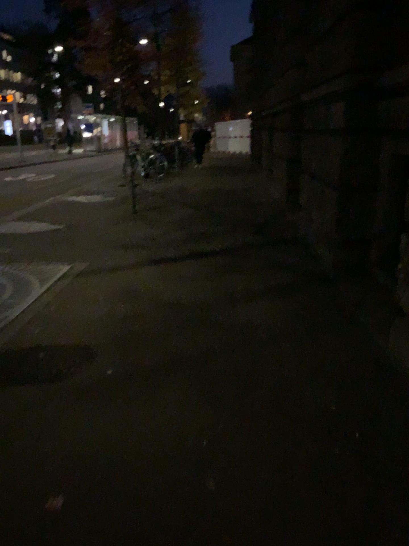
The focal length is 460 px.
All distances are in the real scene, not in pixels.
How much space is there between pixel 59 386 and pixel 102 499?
921 millimetres

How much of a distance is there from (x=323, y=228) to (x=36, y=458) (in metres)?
3.41

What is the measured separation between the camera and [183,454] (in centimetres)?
197

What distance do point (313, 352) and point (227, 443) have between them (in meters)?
1.06

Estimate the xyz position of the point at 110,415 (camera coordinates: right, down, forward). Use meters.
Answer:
(-0.45, 0.73, 2.23)

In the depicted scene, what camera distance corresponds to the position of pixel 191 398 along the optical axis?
2.38 m

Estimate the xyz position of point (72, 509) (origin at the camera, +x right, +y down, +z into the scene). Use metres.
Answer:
(-0.48, 0.88, 1.67)

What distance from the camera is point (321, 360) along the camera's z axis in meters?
2.77

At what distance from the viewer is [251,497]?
1726 millimetres

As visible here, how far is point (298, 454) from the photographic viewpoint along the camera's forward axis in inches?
77.0

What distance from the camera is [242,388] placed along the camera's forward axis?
2.48m

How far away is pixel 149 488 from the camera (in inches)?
69.7

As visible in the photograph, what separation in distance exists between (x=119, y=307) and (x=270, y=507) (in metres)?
2.27

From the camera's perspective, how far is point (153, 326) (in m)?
3.29

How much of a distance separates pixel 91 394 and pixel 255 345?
3.62 ft

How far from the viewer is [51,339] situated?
3127 mm

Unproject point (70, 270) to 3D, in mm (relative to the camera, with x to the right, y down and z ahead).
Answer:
(-1386, 40, 4746)
